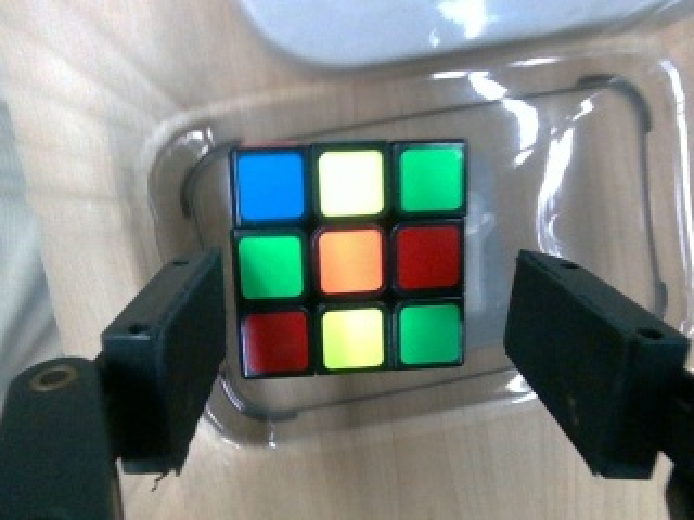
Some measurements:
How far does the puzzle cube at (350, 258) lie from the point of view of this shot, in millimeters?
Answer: 91mm.
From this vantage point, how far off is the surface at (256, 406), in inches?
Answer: 6.9in.
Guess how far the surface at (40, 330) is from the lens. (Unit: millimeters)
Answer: 181mm.
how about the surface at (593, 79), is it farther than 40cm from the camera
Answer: No.
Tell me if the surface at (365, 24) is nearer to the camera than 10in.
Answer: Yes.
